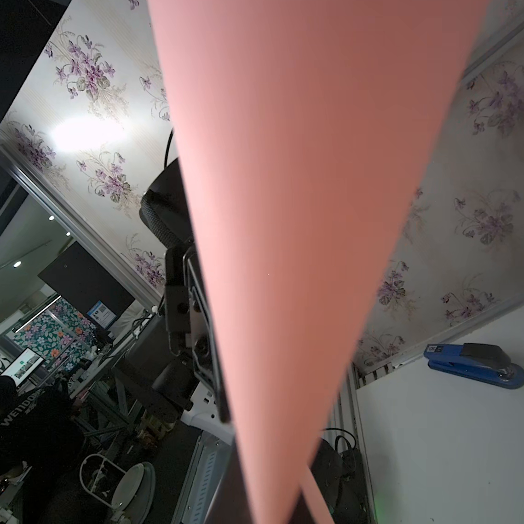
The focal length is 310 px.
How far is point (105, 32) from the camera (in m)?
0.58
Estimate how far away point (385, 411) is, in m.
0.61
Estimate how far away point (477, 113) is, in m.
0.55
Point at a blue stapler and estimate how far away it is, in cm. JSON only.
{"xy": [478, 361], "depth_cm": 51.1}
